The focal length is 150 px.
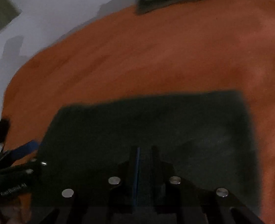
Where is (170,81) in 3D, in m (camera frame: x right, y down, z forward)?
(0.057, -0.054, 0.255)

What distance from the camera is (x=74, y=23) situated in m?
0.733

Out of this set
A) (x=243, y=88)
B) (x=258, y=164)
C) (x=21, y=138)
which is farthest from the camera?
(x=21, y=138)

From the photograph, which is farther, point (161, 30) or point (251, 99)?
point (161, 30)

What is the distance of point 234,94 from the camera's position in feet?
0.615

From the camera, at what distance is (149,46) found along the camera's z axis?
337 millimetres

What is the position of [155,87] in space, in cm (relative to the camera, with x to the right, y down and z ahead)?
(3.2, -4.4, 26.0)

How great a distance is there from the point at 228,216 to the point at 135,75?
11.22 inches

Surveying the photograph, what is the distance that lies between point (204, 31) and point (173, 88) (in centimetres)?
18.1

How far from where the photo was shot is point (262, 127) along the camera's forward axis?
0.148 m

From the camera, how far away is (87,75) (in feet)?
1.250

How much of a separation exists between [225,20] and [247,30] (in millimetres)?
69

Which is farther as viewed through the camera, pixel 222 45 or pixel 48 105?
pixel 48 105

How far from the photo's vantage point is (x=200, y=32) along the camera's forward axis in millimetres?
293

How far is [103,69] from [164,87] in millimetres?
186

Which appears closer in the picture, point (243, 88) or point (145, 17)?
point (243, 88)

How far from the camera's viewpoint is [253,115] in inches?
6.32

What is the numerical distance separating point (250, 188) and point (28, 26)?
3.961 feet

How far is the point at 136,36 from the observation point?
392 mm

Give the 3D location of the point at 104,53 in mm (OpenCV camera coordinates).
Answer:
(-99, -171, 412)

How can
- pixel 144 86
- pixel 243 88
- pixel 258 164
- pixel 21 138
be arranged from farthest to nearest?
pixel 21 138 → pixel 144 86 → pixel 243 88 → pixel 258 164

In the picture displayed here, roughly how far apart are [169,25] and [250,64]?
9.88 inches

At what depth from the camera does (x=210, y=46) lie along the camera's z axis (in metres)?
0.258
